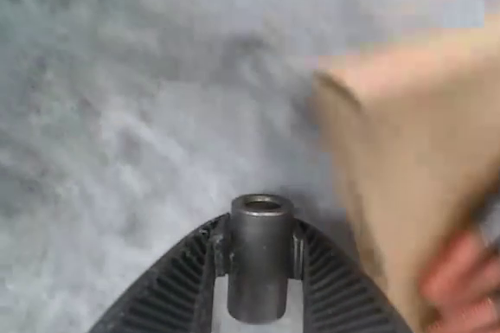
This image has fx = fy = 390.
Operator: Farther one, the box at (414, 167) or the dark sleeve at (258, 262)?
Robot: The box is farther.
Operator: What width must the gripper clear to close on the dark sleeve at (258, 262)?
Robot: About 1.8 centimetres.
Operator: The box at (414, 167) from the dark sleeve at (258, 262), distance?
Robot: Around 6.8 centimetres.
